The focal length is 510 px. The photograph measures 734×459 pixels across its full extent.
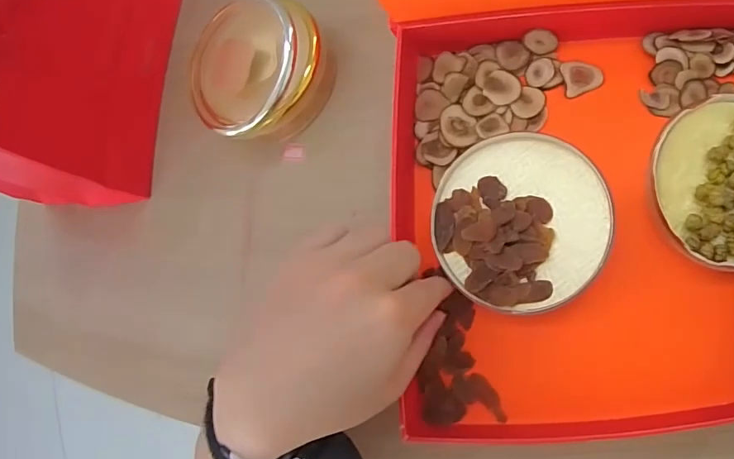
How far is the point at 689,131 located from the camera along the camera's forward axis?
0.271m

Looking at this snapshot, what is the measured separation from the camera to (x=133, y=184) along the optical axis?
48.6 cm

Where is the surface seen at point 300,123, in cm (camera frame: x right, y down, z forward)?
(-5.8, -8.5, 42.3)

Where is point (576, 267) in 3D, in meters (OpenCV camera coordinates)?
(0.127, 0.025, 0.295)

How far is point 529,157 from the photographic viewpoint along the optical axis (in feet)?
1.037

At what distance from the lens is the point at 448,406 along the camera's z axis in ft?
1.141

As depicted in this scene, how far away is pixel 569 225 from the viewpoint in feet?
0.981

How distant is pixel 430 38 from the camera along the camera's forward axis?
391mm

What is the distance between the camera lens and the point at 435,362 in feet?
1.155

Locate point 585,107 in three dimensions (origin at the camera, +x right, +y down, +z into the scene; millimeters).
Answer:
(156, -87, 335)

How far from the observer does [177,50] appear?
0.504 m

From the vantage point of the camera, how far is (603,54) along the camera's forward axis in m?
0.334
